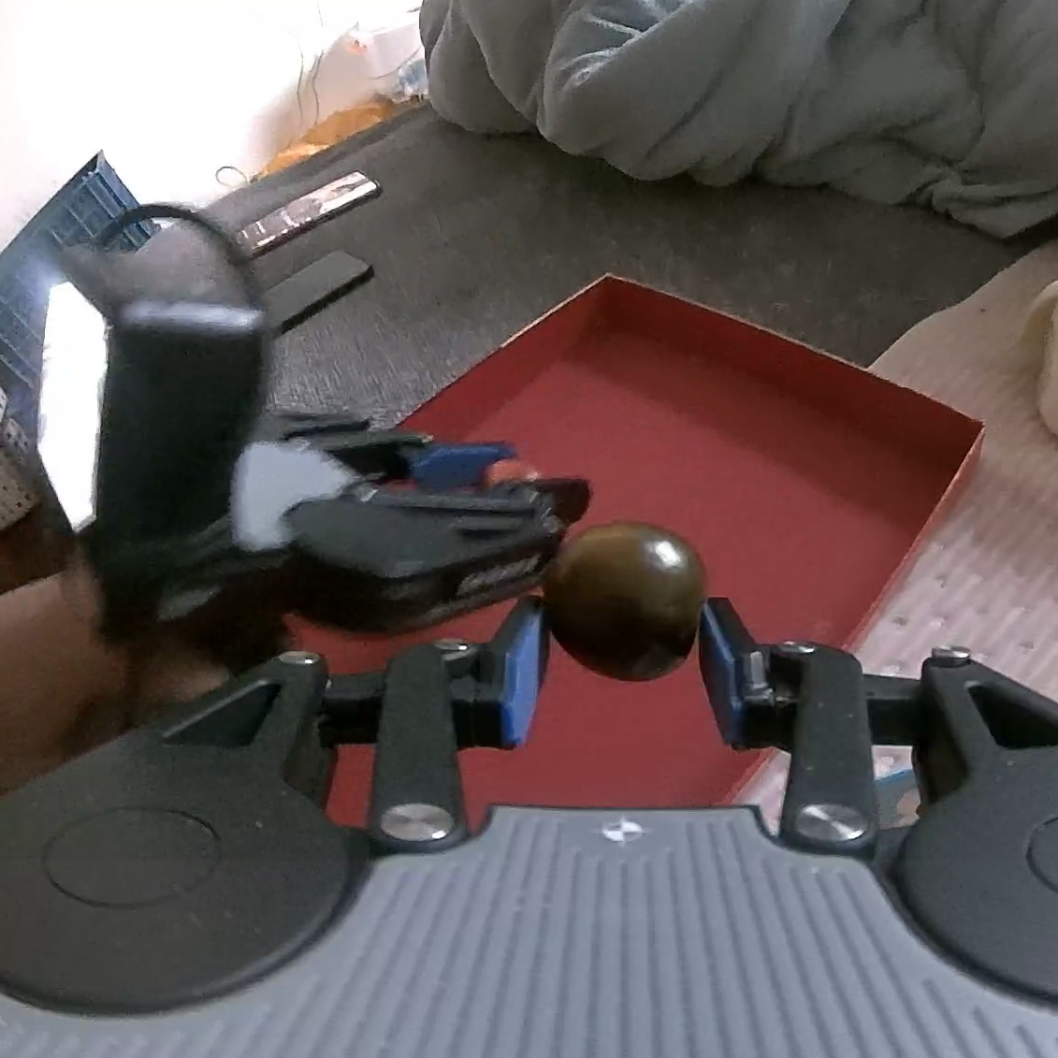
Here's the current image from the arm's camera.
Rotating the image by a half turn, which half holds the red tray at pixel <805, 474>, right or left?

left

Is the red tray at pixel <805, 474> neither left of the centre nor in the exact middle of the photo?

yes

